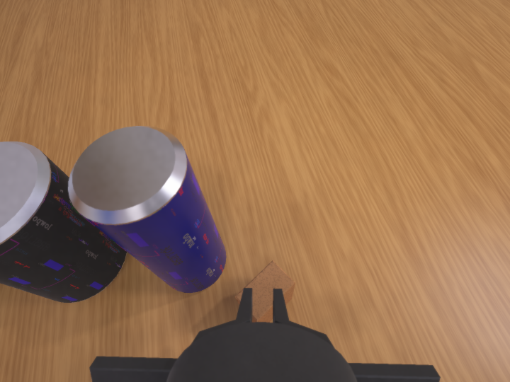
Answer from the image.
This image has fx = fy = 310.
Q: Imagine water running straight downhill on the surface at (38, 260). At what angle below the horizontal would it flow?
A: Around 90°
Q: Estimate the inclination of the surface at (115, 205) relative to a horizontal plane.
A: Around 0°
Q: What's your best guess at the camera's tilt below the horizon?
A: Around 59°
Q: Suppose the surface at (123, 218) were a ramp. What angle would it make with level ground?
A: Around 45°
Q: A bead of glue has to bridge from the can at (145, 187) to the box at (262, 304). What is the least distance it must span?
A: Around 2.9 centimetres
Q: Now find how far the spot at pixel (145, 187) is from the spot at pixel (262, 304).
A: Around 10.0 centimetres
